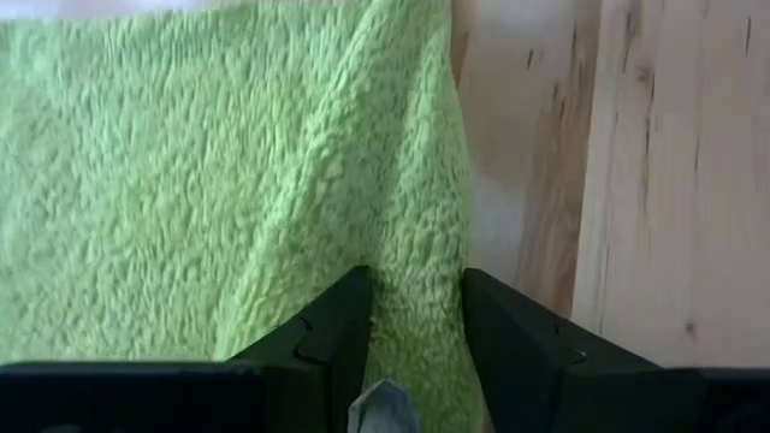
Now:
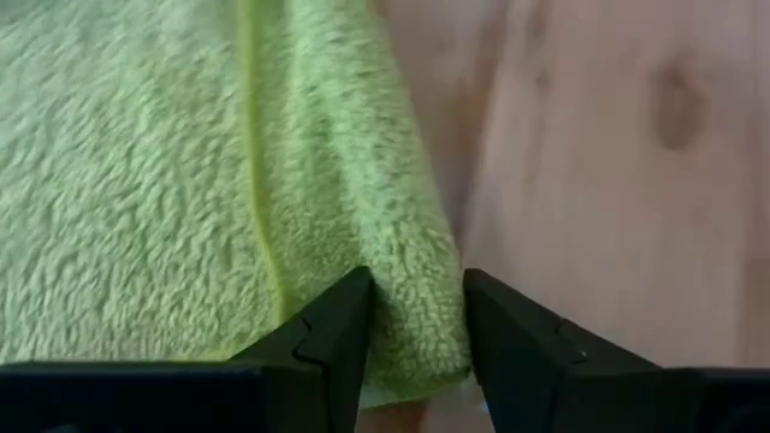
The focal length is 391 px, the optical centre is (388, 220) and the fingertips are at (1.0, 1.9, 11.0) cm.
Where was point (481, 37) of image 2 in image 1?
[574, 36]
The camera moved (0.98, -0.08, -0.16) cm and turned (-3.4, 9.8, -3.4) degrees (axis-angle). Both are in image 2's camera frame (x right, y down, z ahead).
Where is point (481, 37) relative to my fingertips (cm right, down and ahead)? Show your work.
Same point in image 1: (574, 36)
Lens distortion: small
With the camera's turn undone = (574, 36) rotated by (3.4, -9.8, 3.4) degrees = (512, 29)
Shift in x = 512 − 481 = 31 px
Pixels from centre = 512 − 388 = 124 px
Depth = (focal length × move right − pixels from centre × move ahead) ÷ shift = (391 × 0.98 − 124 × (-0.16)) ÷ 31 = (383.18 − (-19.84)) ÷ 31 = 403.02 ÷ 31 = 13.0 cm
Right of the camera = (x − centre x) × depth ÷ focal length = (481 − 388) × 13.0 ÷ 391 = 3.1 cm
Down from the camera = (y − centre y) × depth ÷ focal length = (37 − 220) × 13.0 ÷ 391 = -6.1 cm
From the fingertips = (right, down, depth) − fingertips = (3.1, -6.1, 13.0) − (1.0, 1.9, 11.0) = (2.1, -8.0, 2.0) cm
Would closing now pinch that exact spot? no
